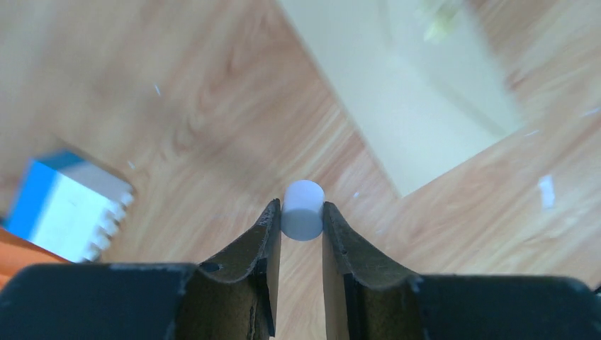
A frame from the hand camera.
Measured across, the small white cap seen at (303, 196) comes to 1.7 cm.
